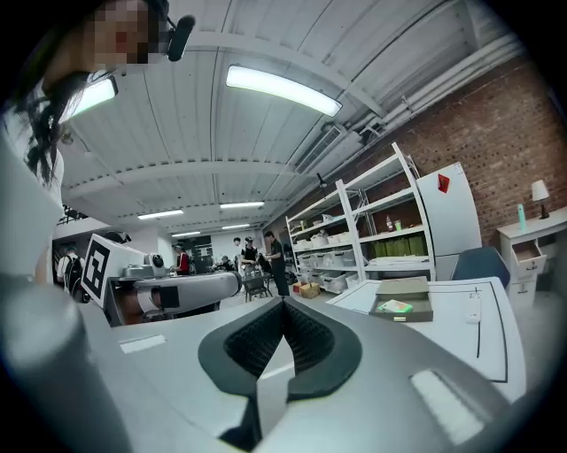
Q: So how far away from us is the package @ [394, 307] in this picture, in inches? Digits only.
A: 16.1
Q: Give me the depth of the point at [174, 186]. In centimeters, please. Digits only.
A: 240.6
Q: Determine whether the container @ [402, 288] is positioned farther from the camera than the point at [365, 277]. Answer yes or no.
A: No.
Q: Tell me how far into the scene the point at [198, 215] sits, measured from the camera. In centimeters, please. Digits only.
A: 435.2
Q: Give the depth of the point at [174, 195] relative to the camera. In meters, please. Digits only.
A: 2.750
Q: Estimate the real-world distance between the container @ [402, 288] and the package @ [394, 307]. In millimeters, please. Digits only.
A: 111
